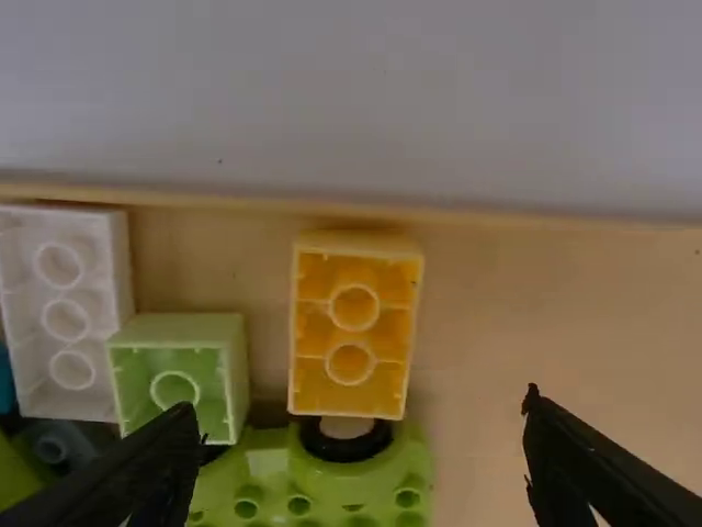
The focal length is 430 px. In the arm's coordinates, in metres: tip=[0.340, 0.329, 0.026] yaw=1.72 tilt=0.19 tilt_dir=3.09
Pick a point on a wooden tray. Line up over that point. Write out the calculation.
Wooden tray: pixel (584, 307)
Spot straight below the gripper: (359, 373)
Error right in the picture ≈ 0.073 m
Error up in the picture ≈ 0.009 m
Picture right, in the arm's axes = (cos(yaw), sin(yaw)) = (cos(1.72), sin(1.72)) = (-0.149, 0.989)
Picture up, in the arm's axes = (-sin(yaw), cos(yaw)) = (-0.989, -0.149)
Move = error right × picture right + error up × picture up = 0.073 × (-0.149, 0.989) + 0.009 × (-0.989, -0.149) = (-0.020, 0.071) m
Target = tip + move = (0.340, 0.329) + (-0.020, 0.071) = (0.320, 0.400) m
Distance to move = √((-0.020)² + 0.071²) = 0.074 m
Lined up before the move (within 0.02 m)? 0.074 ≥ 0.02, so no
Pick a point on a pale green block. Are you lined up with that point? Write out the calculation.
Pale green block: pixel (169, 357)
Spot straight below the gripper: (359, 373)
Error right in the picture ≈ -0.052 m
Error up in the picture ≈ 0.003 m
Picture right, in the arm's axes = (cos(yaw), sin(yaw)) = (cos(1.72), sin(1.72)) = (-0.149, 0.989)
Picture up, in the arm's axes = (-sin(yaw), cos(yaw)) = (-0.989, -0.149)
Move = error right × picture right + error up × picture up = -0.052 × (-0.149, 0.989) + 0.003 × (-0.989, -0.149) = (0.005, -0.052) m
Target = tip + move = (0.340, 0.329) + (0.005, -0.052) = (0.345, 0.277) m
Distance to move = √(0.005² + (-0.052)²) = 0.052 m
Lined up (within 0.02 m)? 0.052 ≥ 0.02, so no
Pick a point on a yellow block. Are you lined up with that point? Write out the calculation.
Yellow block: pixel (357, 279)
Spot straight below the gripper: (359, 373)
Error right in the picture ≈ 0.000 m
Error up in the picture ≈ 0.025 m
Picture right, in the arm's axes = (cos(yaw), sin(yaw)) = (cos(1.72), sin(1.72)) = (-0.149, 0.989)
Picture up, in the arm's axes = (-sin(yaw), cos(yaw)) = (-0.989, -0.149)
Move = error right × picture right + error up × picture up = 0.000 × (-0.149, 0.989) + 0.025 × (-0.989, -0.149) = (-0.025, -0.004) m
Target = tip + move = (0.340, 0.329) + (-0.025, -0.004) = (0.315, 0.325) m
Distance to move = √((-0.025)² + (-0.004)²) = 0.025 m
Lined up (within 0.02 m)? 0.025 ≥ 0.02, so no
